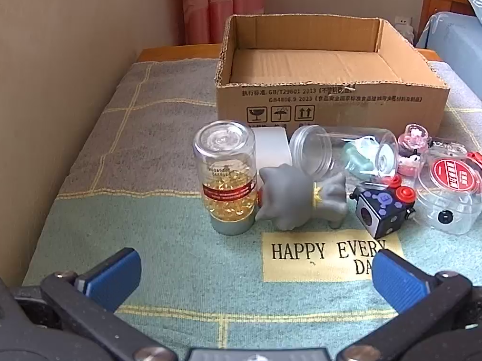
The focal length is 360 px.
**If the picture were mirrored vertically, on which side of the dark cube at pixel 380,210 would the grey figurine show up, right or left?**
left

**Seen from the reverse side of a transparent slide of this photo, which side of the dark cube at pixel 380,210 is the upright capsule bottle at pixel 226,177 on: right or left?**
right

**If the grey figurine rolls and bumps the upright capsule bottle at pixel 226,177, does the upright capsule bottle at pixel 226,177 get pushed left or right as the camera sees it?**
left

